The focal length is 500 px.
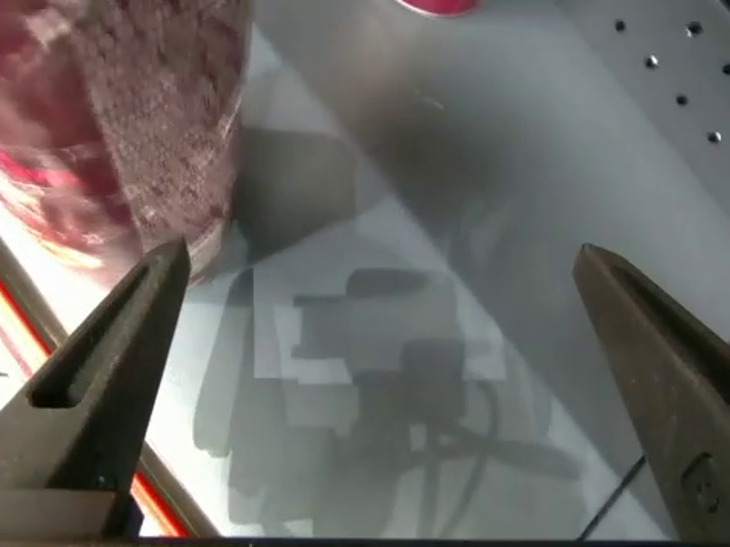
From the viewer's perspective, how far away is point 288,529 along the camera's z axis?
176 millimetres

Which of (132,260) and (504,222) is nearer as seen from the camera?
(132,260)

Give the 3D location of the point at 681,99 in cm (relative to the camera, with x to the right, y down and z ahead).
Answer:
(17.2, -9.5, 27.5)

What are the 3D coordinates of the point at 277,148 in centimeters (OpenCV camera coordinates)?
(-3.9, -5.5, 21.9)

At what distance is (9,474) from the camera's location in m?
0.061

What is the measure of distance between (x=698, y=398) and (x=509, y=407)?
13.5 cm

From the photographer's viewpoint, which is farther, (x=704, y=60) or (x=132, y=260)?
(x=704, y=60)

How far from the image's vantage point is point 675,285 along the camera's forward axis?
9.95 inches

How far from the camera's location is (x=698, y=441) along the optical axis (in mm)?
79

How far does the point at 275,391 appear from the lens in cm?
18.7

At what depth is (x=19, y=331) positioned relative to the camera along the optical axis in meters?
0.168

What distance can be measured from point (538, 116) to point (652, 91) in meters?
0.071

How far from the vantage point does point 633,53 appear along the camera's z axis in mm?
277

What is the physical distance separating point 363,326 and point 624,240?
0.477ft

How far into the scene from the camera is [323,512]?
18.0cm

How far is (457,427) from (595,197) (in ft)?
0.463

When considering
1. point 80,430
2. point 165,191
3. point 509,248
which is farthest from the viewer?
point 509,248

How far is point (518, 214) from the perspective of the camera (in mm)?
241

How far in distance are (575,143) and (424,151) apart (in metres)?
0.088

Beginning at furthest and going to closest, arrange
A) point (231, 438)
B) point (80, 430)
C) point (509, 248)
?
point (509, 248) > point (231, 438) > point (80, 430)

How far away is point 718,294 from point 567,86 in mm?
135

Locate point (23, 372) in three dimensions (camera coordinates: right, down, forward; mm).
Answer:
(-118, 34, 169)

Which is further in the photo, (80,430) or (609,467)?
(609,467)
